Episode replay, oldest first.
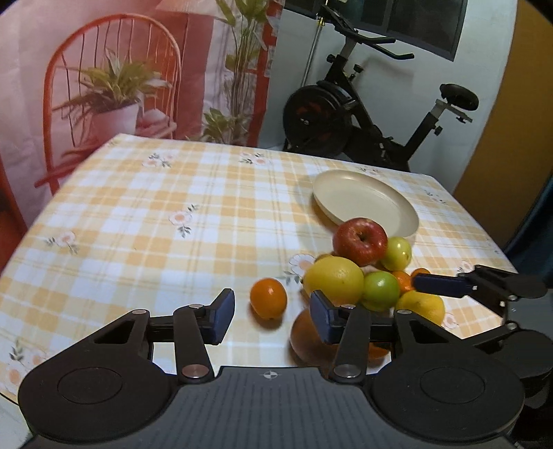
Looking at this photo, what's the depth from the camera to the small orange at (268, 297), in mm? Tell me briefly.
It's 234 mm away.
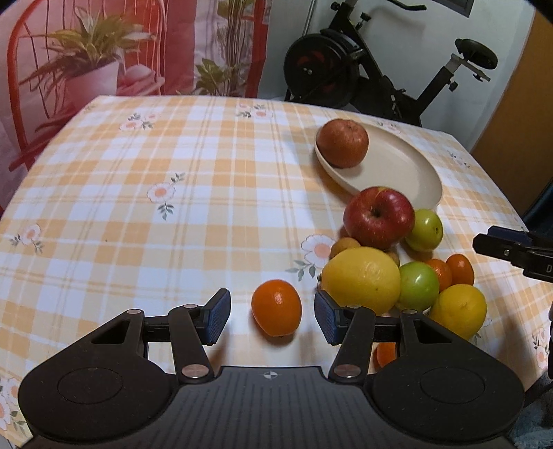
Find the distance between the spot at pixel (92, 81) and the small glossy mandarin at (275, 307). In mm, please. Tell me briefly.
Just about 593 mm.
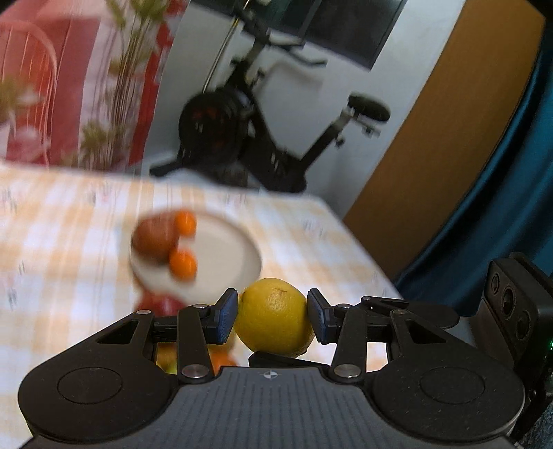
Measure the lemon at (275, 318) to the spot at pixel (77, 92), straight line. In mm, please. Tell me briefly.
It's about 800 mm.
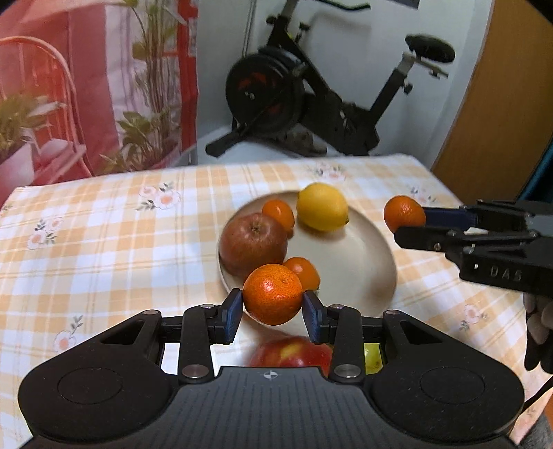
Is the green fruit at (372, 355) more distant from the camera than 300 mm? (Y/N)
N.
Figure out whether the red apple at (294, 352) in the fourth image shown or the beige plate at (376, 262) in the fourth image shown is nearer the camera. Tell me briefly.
The red apple, by the look of it.
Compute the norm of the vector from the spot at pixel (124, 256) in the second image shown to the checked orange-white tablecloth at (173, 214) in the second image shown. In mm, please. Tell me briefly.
roughly 65 mm
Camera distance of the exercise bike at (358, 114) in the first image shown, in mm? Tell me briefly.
Looks like 1228 mm.
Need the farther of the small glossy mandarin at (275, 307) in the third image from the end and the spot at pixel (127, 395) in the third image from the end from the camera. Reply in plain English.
Farther: the small glossy mandarin at (275, 307) in the third image from the end
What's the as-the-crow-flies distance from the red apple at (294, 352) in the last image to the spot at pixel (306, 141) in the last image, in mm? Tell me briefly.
Straight line: 1391 mm.
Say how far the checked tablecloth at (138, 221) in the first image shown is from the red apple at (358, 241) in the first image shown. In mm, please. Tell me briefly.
I get 284 mm.
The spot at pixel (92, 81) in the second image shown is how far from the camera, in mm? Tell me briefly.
It's roughly 390 mm from the lens.
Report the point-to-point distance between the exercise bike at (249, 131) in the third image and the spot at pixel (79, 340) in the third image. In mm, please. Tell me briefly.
Around 1282 mm, point to point.
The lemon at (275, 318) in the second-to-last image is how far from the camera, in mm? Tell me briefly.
Close to 143 mm.
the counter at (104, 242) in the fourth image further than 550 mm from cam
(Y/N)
N.
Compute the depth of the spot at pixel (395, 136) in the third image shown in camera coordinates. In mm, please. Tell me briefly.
That's 743 mm.
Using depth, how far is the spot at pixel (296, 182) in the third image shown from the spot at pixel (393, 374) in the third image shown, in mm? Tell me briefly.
Estimated: 1273 mm.
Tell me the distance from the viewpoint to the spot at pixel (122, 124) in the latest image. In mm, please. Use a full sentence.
The spot at pixel (122, 124) in the latest image sits about 597 mm away.
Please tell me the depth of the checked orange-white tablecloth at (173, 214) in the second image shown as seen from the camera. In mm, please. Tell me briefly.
243 mm, roughly.
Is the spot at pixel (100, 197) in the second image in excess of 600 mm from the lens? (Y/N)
N.
